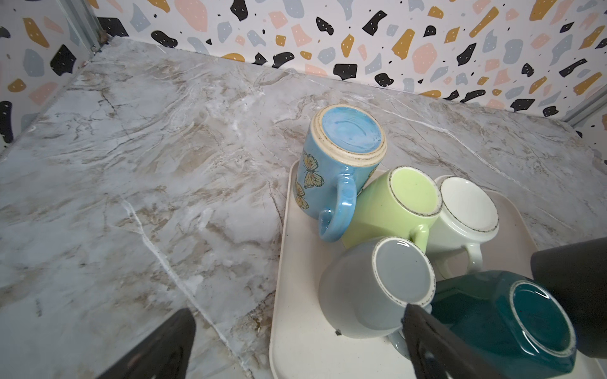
end effector lateral offset to the grey mug at pixel (377, 288) (centimetres; count left as positive)	-6
the grey mug at pixel (377, 288) forward offset from the jaw tips along the gripper's pointing direction (centimetres)	5
